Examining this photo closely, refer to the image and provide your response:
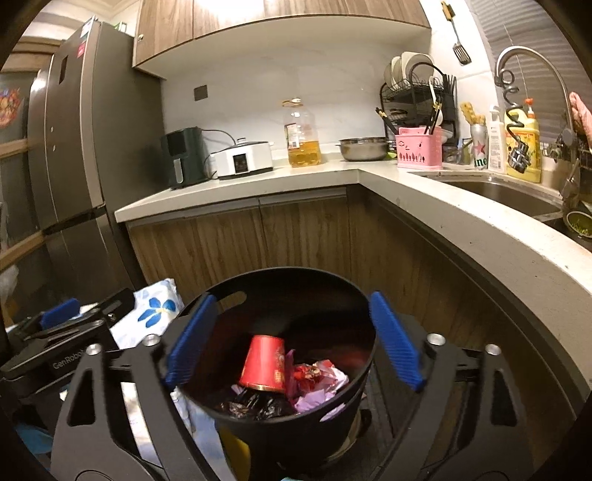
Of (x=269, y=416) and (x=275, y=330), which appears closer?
(x=269, y=416)

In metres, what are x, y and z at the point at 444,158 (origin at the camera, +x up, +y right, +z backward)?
(0.323, 0.638, -0.755)

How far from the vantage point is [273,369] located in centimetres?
26.0

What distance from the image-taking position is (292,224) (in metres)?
0.769

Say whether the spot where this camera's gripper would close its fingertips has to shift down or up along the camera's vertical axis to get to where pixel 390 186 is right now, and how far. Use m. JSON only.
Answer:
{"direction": "up", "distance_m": 0.137}

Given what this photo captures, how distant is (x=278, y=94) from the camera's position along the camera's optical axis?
3.555ft

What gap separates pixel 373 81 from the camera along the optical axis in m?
1.030

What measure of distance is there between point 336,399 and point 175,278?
0.909m

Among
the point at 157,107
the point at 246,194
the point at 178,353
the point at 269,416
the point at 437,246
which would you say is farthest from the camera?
the point at 157,107

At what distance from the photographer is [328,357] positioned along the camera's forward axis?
33.6cm

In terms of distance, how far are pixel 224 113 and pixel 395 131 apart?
0.942 m

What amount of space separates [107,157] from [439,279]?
1170 mm

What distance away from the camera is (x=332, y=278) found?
28.4cm

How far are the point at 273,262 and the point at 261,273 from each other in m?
0.504

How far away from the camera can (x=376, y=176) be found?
50.3 centimetres

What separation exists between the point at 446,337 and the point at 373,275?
18.12 inches

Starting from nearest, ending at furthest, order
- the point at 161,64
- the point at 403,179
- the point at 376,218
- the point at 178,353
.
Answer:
the point at 178,353 < the point at 403,179 < the point at 376,218 < the point at 161,64

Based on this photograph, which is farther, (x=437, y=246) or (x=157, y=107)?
(x=157, y=107)

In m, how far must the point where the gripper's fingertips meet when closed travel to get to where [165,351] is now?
0.080

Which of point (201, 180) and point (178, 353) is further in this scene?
point (201, 180)

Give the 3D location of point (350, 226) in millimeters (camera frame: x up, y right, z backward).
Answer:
(32, 200, -766)

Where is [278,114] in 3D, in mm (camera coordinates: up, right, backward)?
(674, -85, -1124)

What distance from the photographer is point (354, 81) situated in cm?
103.9

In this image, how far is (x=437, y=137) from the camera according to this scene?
1.744 ft

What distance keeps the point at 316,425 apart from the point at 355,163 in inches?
36.21

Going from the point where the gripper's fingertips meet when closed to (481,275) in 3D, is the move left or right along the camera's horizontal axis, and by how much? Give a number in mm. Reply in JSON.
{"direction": "right", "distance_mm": 230}

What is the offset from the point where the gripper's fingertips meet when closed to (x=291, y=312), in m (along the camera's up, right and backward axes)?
(-0.083, -0.004, -0.207)
